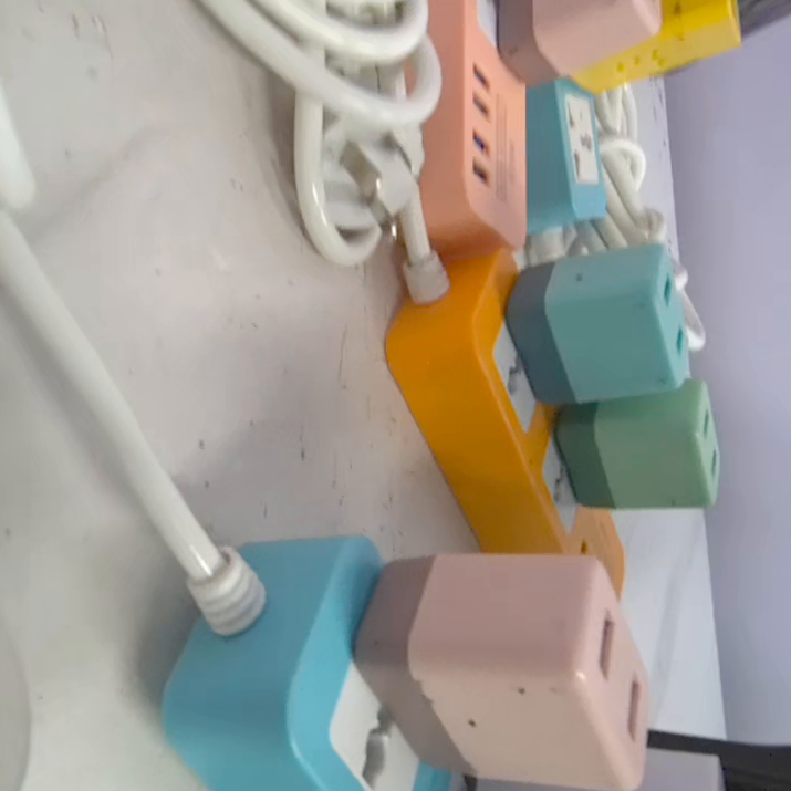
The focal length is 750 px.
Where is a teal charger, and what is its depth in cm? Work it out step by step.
Pixel: (596, 325)
Opposite edges: (585, 256), (609, 399)
Size in the image = sqrt((609 - 585)**2 + (399 - 256)**2) = 145 px
Actual size ~ 4.5 cm
Depth = focal length * actual size / size in the image = 750 * 4.5 / 145 = 23.3 cm
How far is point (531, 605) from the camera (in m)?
0.149
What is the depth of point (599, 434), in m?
0.258
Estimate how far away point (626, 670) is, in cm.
15.3
